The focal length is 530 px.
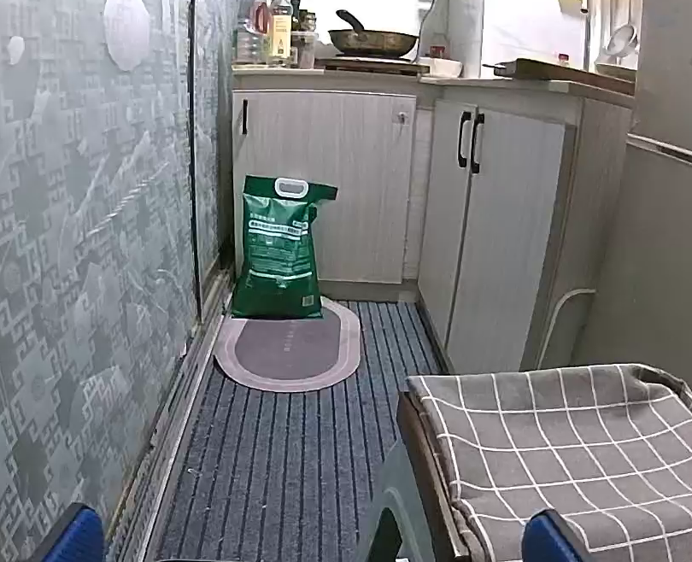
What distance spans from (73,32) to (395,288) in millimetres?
1359

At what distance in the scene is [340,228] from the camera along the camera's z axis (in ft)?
5.352

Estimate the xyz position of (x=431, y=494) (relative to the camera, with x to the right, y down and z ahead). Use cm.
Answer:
(5.7, 13.6, 31.6)

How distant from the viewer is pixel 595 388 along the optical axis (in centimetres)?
42.7

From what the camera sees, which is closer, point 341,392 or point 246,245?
point 341,392

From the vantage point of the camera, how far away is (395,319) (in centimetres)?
162.0

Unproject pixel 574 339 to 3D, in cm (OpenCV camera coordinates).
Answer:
(35.7, 8.1, 76.2)

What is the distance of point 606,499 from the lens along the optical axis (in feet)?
1.042

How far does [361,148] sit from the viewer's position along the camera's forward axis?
1537 millimetres

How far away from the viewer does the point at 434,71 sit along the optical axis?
5.160 ft

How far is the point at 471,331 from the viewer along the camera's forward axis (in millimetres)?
1110

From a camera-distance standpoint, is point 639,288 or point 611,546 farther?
point 639,288

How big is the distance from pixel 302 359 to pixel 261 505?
52.6cm

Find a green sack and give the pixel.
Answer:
[281, 248]

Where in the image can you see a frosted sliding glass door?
[14, 181]

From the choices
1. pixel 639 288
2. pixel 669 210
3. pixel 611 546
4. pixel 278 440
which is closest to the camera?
pixel 611 546

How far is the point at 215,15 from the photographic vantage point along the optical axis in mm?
1375

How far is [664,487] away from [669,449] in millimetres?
55

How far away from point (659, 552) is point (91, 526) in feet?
1.072

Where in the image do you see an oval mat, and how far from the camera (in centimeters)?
(288, 353), 137.3 centimeters
